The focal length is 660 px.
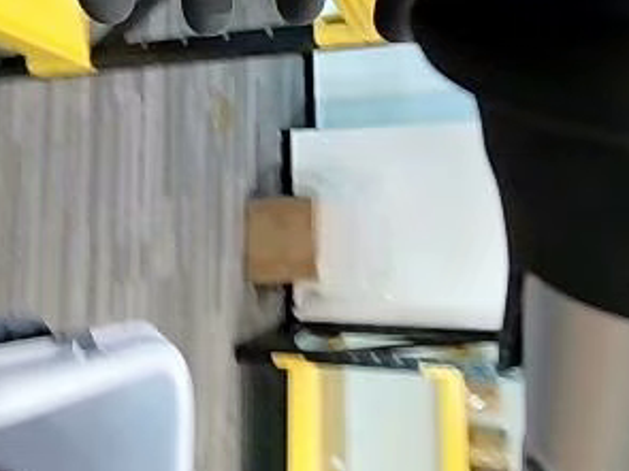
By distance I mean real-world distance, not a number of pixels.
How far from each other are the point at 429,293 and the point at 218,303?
0.563m

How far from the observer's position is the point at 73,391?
291 millimetres

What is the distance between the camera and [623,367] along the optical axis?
0.068 meters

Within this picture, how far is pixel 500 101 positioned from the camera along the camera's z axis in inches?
2.46

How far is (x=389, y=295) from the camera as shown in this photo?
1.711 meters

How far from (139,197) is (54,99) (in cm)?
25.9

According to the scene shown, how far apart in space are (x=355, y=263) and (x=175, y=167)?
2.070ft

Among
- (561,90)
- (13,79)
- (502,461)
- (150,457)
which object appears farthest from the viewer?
(502,461)

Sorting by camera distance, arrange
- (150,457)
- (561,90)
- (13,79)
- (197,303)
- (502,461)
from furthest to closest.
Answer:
(502,461) > (197,303) > (13,79) > (150,457) > (561,90)

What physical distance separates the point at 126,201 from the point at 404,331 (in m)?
0.891

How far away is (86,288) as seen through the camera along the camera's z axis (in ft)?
3.195

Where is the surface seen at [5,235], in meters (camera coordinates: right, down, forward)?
(-0.390, 0.001, 0.814)

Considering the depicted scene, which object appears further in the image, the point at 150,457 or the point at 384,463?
the point at 384,463

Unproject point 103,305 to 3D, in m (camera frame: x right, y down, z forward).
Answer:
(-0.325, 0.108, 1.017)

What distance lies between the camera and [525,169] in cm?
6.5

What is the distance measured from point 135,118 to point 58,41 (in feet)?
1.511

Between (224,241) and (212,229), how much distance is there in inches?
3.16

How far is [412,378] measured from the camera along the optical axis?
1600 mm

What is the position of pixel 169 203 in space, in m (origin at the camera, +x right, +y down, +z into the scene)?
(-0.266, -0.059, 1.206)

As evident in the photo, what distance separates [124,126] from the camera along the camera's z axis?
105.7 cm

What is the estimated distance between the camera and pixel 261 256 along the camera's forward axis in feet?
5.064

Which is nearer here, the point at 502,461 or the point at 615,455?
the point at 615,455
